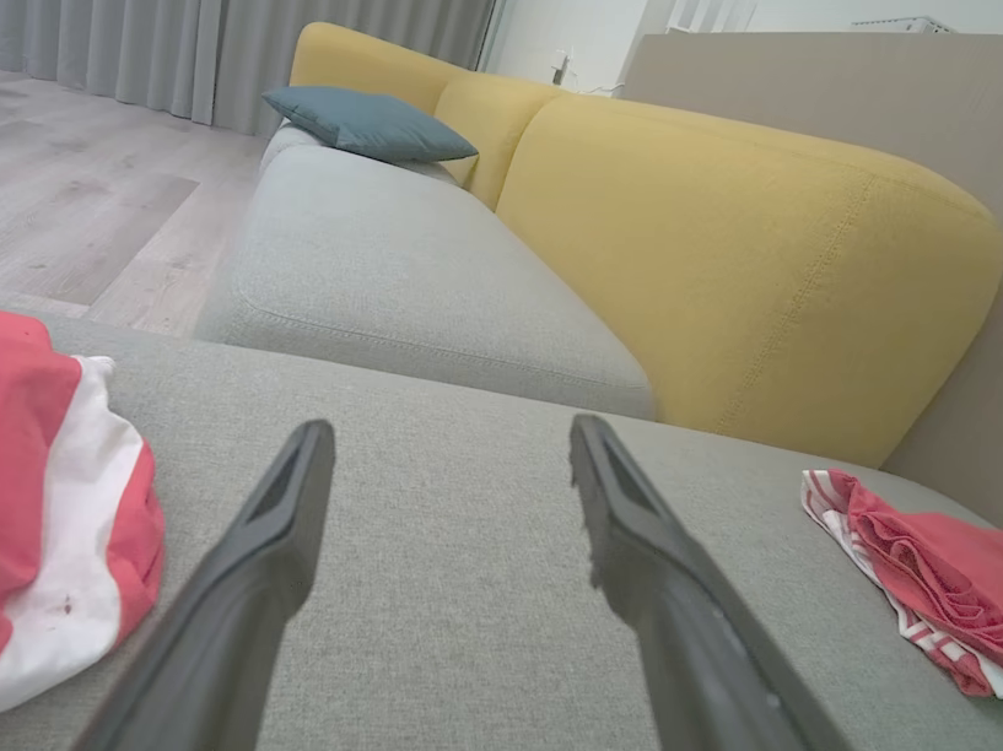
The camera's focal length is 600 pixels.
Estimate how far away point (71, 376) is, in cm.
26.4
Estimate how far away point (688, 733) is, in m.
0.062
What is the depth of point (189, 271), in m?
1.471
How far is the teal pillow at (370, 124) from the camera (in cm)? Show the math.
Real size ≈ 65.8 cm
Endpoints: (262, 97), (477, 151)
Size in the image = √((477 − 262)² + (151 − 97)²) = 222 px
Distance = focal length × real size ÷ size in the image = 600 × 65.8 ÷ 222 = 177.8 cm
